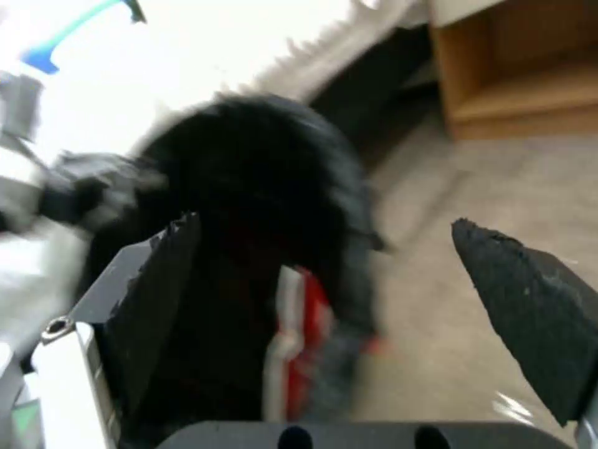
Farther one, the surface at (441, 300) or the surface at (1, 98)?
the surface at (441, 300)
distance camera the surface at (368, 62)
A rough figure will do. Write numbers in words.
eighty-six centimetres
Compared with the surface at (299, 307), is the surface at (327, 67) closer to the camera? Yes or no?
no
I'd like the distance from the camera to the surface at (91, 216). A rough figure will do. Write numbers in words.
twenty-seven centimetres
